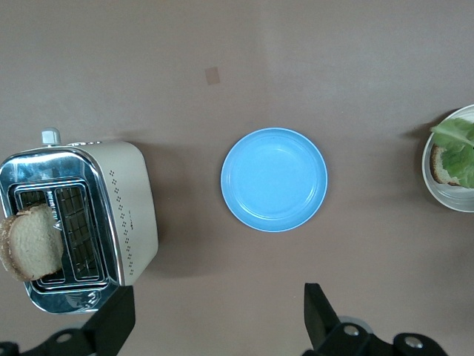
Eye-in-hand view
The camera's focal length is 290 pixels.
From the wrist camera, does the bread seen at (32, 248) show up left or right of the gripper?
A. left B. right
A. left
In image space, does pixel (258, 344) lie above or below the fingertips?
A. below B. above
A. below
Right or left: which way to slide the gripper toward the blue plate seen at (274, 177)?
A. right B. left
A. right
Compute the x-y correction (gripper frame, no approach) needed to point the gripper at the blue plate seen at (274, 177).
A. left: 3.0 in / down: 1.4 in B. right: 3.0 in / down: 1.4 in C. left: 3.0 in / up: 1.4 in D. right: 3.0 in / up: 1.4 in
D. right: 3.0 in / up: 1.4 in
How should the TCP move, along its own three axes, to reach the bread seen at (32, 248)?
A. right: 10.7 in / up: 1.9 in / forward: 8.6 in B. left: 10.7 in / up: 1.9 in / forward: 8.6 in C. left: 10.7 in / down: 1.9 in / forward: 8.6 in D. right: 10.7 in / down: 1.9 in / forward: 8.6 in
C. left: 10.7 in / down: 1.9 in / forward: 8.6 in
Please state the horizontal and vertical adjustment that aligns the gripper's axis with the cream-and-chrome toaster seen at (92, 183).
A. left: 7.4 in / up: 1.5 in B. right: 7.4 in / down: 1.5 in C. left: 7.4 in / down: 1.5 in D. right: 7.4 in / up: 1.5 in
A. left: 7.4 in / up: 1.5 in
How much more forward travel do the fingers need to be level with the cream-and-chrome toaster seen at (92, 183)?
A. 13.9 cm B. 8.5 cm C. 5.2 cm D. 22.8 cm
D. 22.8 cm
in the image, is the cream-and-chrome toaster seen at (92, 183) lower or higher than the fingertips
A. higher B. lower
A. higher
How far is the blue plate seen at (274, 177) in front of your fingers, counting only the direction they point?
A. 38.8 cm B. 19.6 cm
A. 38.8 cm
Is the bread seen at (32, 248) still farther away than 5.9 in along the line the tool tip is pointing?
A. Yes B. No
A. Yes
